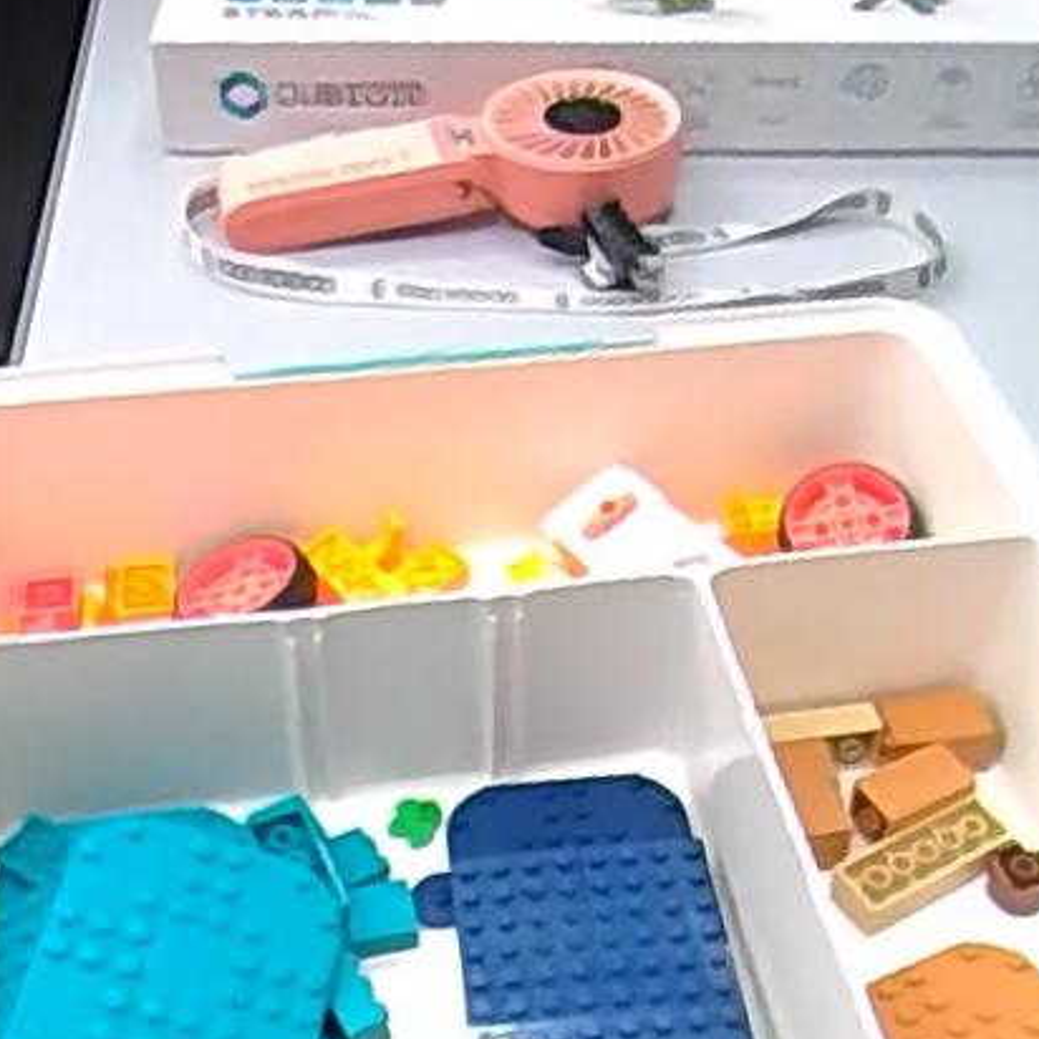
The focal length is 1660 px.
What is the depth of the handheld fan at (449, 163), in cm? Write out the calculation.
Edge pixels: (216, 181), (682, 143)
Real size ≈ 19.0 cm
Size in the image = √((682 - 216)² + (181 - 143)²) = 468 px
Distance = focal length · real size / size in the image = 1660 · 19.0 / 468 = 67.4 cm
